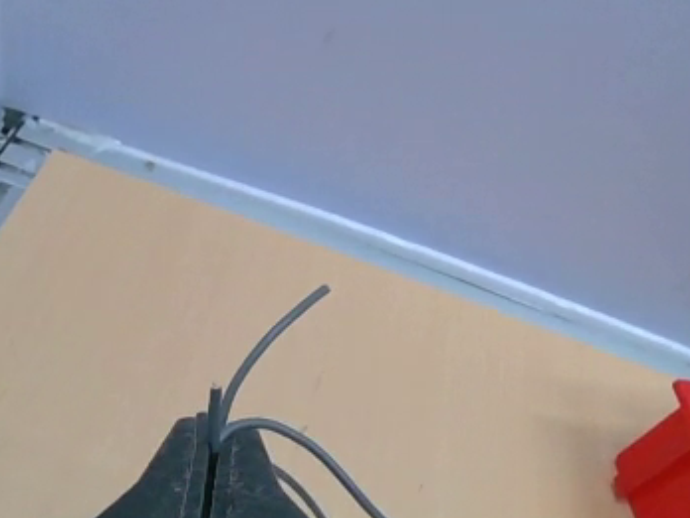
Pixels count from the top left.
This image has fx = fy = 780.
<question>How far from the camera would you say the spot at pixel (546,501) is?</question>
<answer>475 mm</answer>
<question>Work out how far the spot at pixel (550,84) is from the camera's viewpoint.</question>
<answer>508 mm</answer>
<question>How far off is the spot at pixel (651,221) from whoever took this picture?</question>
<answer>561 mm</answer>
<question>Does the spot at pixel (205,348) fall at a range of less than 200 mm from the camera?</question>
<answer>No</answer>
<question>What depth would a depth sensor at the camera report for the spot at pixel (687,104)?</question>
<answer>503 mm</answer>
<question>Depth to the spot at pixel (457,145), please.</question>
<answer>545 mm</answer>
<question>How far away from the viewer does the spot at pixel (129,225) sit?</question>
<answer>514 mm</answer>
